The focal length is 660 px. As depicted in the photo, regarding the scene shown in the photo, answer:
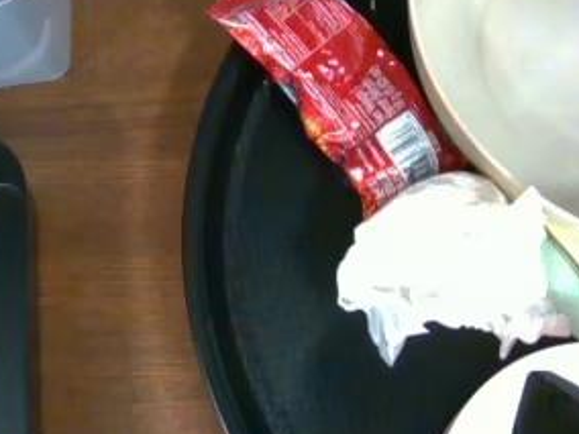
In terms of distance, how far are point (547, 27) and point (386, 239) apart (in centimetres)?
13.8

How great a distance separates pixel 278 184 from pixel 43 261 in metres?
0.108

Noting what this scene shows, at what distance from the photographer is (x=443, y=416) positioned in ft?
0.903

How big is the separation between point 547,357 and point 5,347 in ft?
0.679

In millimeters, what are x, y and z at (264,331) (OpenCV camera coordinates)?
(-11, 46, 276)

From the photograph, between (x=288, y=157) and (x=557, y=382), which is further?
(x=288, y=157)

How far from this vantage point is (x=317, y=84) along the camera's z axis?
27.6cm

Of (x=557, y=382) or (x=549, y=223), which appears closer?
(x=557, y=382)

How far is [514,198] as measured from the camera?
27.0 cm

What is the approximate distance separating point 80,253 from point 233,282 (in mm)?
68

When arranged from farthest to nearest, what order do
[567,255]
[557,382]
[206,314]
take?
[567,255], [206,314], [557,382]

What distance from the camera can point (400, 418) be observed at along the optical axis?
273mm

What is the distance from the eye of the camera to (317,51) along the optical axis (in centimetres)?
27.5

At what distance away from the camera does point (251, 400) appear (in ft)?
0.864

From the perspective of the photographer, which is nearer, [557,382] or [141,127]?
[557,382]

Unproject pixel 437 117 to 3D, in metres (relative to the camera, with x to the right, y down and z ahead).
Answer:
(0.059, -0.041, 0.276)

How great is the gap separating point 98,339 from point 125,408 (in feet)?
0.099

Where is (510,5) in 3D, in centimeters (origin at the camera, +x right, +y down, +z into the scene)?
(10.1, -9.8, 31.4)

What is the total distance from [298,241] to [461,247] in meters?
0.066

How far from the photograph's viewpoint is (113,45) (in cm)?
30.6

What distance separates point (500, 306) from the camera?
0.262 metres

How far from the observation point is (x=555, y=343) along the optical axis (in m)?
0.278

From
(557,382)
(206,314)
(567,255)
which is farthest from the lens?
(567,255)
